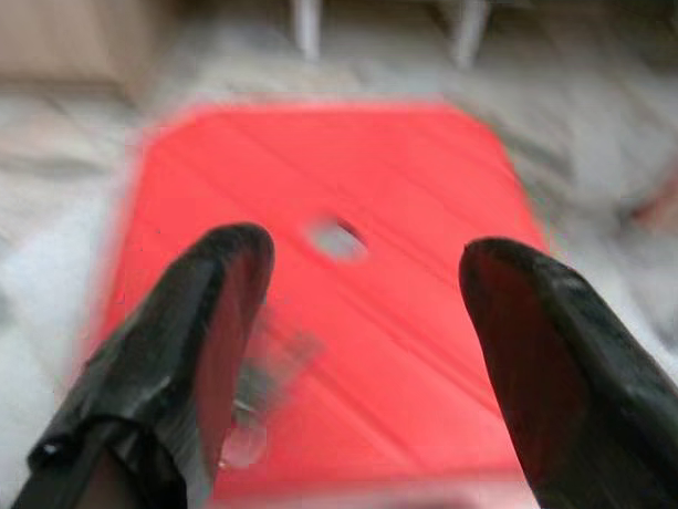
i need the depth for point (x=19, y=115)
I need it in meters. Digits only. 0.938
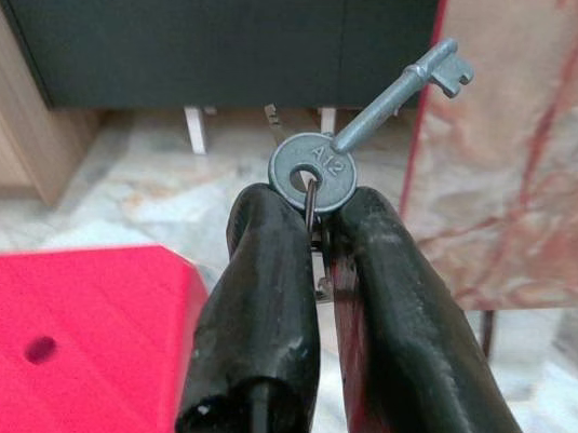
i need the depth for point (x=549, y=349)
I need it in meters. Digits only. 0.857
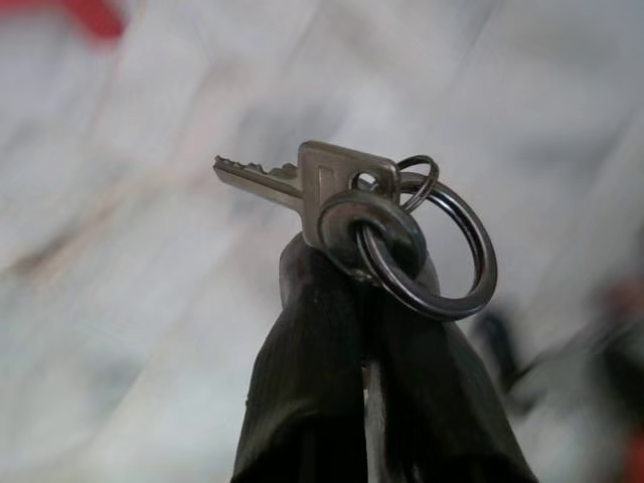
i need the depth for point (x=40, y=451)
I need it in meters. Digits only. 0.688
